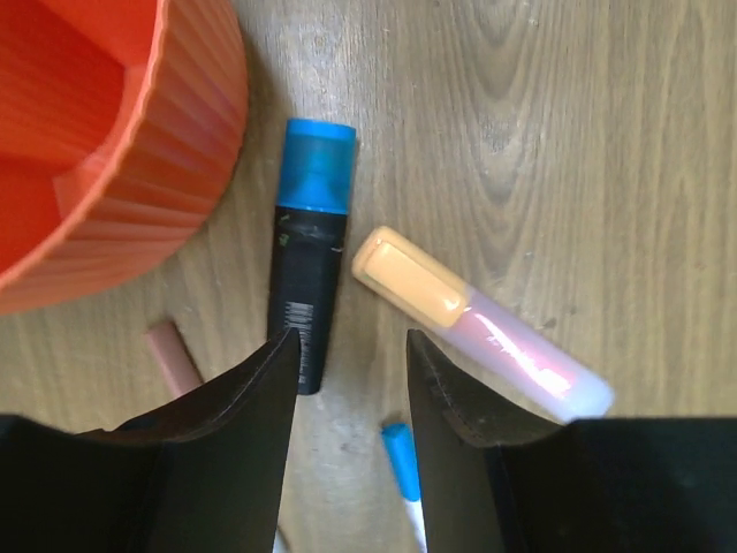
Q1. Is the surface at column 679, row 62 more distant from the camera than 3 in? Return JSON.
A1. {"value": true}

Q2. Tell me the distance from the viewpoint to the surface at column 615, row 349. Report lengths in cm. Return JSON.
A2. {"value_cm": 19.0}

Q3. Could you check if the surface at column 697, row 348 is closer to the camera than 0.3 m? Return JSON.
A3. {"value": true}

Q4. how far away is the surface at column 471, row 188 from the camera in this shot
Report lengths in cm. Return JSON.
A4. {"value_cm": 18.1}

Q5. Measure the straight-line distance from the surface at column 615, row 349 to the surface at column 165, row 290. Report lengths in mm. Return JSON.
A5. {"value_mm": 191}

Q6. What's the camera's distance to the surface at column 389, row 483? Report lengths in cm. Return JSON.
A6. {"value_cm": 19.8}

